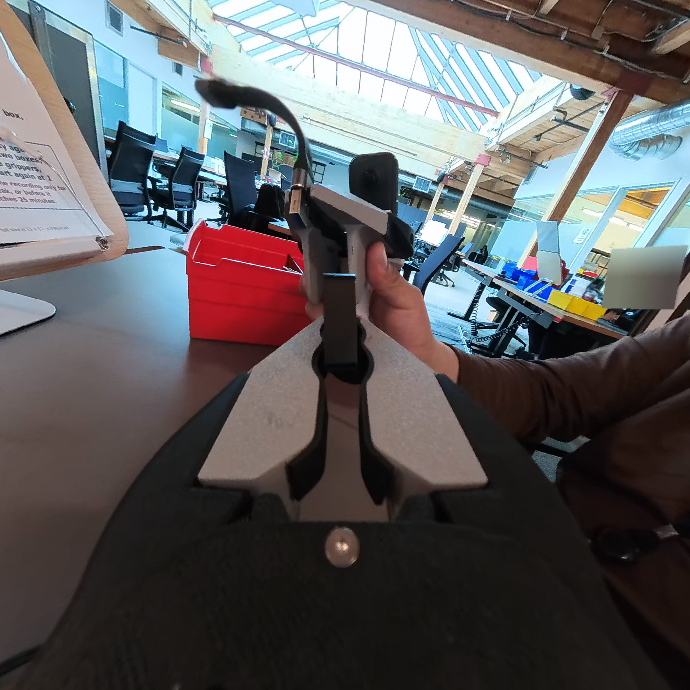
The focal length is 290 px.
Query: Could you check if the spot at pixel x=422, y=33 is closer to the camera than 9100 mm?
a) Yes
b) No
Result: a)
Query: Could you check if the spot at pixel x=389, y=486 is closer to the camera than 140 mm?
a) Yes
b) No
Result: a)
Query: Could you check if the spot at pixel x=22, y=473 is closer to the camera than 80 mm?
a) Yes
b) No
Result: b)
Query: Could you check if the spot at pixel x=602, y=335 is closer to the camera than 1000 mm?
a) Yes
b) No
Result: b)
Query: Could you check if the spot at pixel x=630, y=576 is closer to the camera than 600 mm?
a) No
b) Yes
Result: b)
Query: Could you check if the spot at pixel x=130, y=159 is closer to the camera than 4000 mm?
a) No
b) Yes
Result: b)
